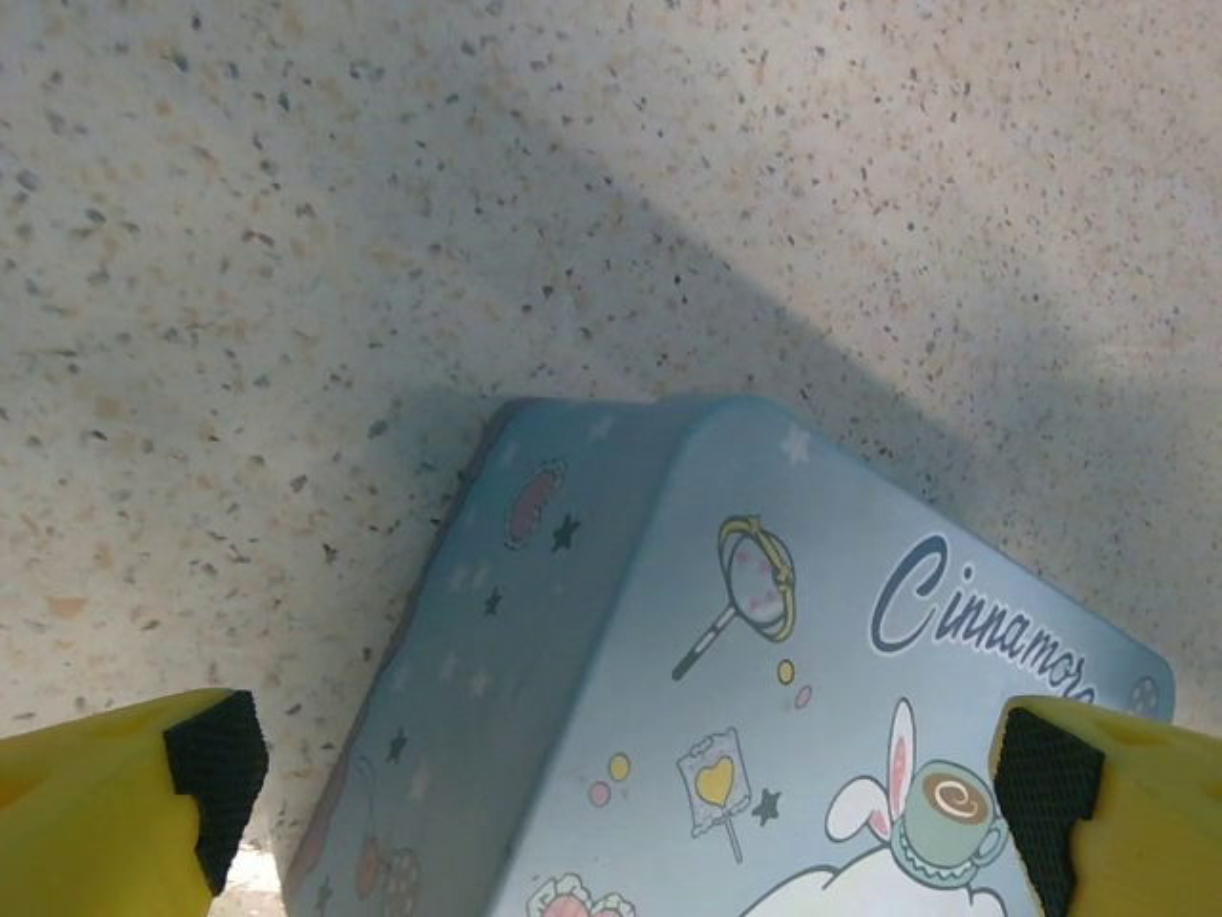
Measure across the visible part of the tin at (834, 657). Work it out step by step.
Physical size ~ 18.3 cm
Opposite edges: (386, 657), (1161, 657)
Apparent size = 1161 - 386 = 775 px
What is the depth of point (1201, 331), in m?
0.342
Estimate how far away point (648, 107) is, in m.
0.179
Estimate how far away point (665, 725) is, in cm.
10.3
